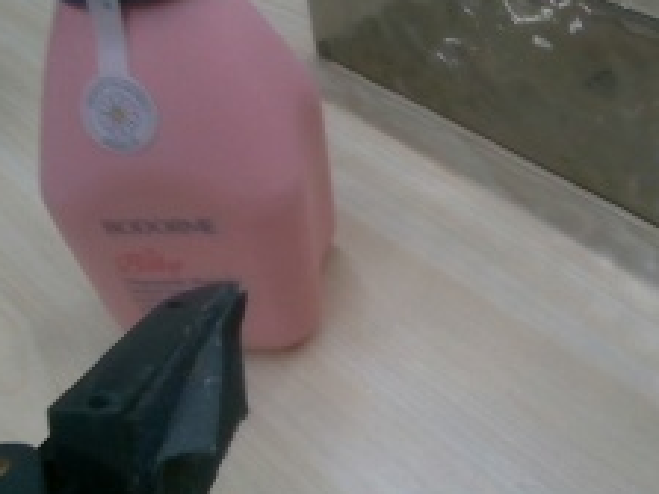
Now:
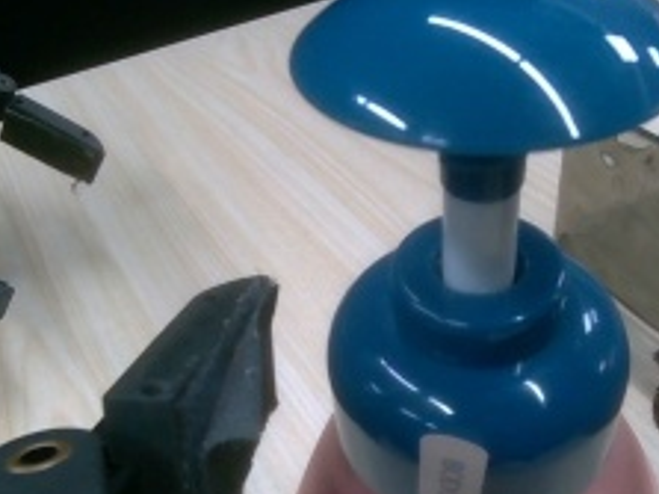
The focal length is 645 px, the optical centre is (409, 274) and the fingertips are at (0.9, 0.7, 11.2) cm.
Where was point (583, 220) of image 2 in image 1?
[341, 23]
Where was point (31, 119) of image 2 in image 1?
out of view
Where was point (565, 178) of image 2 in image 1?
out of view
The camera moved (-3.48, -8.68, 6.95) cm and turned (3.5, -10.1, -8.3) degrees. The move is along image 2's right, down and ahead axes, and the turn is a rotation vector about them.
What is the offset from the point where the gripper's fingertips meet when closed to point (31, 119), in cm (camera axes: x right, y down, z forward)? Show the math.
Match in image 1: out of view, so can't triangulate
Depth ≈ 26.0 cm
Right of the camera ≈ -15.4 cm
Down from the camera ≈ -6.3 cm
From the fingertips = (right, down, depth) - fingertips = (-15.4, -6.3, 26.0) - (0.9, 0.7, 11.2) = (-16.3, -7.0, 14.8) cm
Is that point where the fingertips would close? no
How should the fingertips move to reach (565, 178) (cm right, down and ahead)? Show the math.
Match in image 1: out of view, so can't triangulate
Depth ≈ 24.8 cm
Right of the camera = (x - centre x) · depth / focal length = (565 - 409) · 24.8 / 645 = 6.0 cm
Down from the camera = (y - centre y) · depth / focal length = (178 - 274) · 24.8 / 645 = -3.7 cm
From the fingertips = (right, down, depth) - fingertips = (6.0, -3.7, 24.8) - (0.9, 0.7, 11.2) = (5.1, -4.4, 13.6) cm
Is that point where the fingertips would close? no
